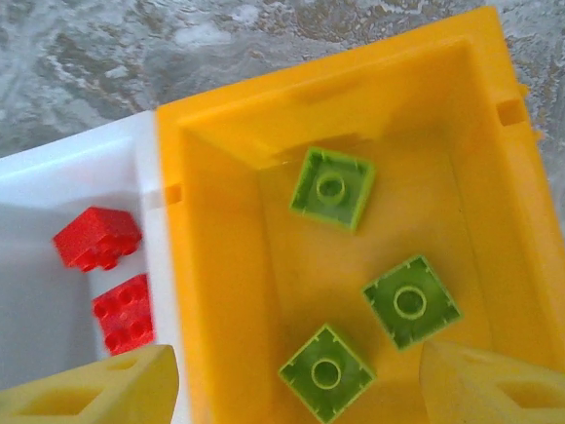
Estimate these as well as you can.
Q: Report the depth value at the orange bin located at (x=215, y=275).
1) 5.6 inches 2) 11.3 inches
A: 1
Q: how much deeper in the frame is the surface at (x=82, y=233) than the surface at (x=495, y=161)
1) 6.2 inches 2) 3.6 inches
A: 2
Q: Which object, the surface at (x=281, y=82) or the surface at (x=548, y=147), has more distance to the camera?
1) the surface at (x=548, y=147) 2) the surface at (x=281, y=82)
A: 1
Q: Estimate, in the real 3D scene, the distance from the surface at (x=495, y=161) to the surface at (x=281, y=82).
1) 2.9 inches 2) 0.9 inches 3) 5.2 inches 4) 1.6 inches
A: 1
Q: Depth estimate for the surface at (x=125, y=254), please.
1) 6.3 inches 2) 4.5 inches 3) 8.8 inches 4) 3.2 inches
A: 3
